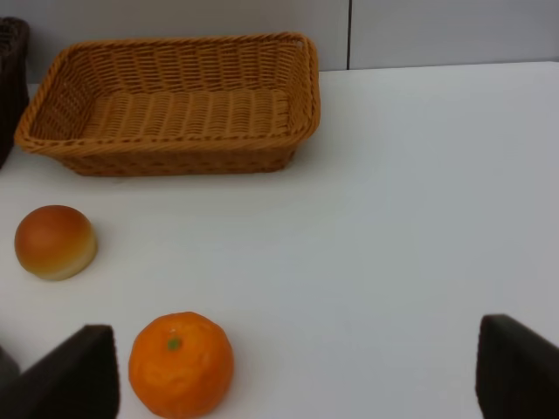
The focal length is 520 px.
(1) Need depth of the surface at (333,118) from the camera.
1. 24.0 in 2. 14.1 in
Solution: 1
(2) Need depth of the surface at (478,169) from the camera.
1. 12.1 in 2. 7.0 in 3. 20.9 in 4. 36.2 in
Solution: 3
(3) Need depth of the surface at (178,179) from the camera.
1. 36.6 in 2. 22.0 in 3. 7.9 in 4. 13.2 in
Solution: 2
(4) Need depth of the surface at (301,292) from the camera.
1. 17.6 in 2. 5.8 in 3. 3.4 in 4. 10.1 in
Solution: 1
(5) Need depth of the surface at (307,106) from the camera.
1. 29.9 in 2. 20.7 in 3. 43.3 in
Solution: 2
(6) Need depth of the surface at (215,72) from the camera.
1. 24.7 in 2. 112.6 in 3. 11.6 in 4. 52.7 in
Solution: 1
